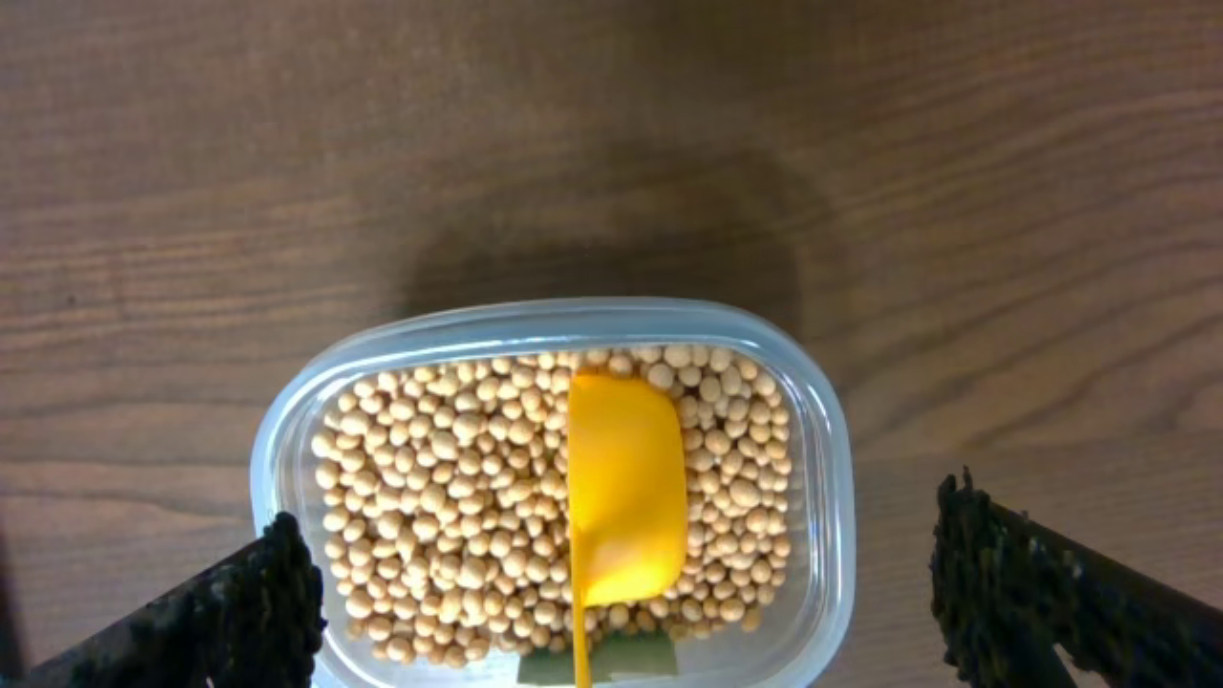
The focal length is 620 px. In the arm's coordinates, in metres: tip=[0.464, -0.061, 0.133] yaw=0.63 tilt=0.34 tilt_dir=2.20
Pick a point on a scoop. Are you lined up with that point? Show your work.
Scoop: pixel (625, 446)
Going straight down, the gripper lands at: (606, 450)
Error right in the image ≈ 0.005 m
Error up in the image ≈ 0.000 m
Image right, in the arm's axes = (cos(yaw), sin(yaw)) = (cos(0.63), sin(0.63)) = (0.808, 0.589)
Image up, in the arm's axes = (-sin(yaw), cos(yaw)) = (-0.589, 0.808)
Move = error right · image right + error up · image up = 0.005 · (0.808, 0.589) + 0.000 · (-0.589, 0.808) = (0.004, 0.003) m
Target = tip + move = (0.464, -0.061) + (0.004, 0.003) = (0.468, -0.058) m
Distance to move = √(0.004² + 0.003²) = 0.005 m
Lined up (within 0.02 m)? 0.005 < 0.02, so yes
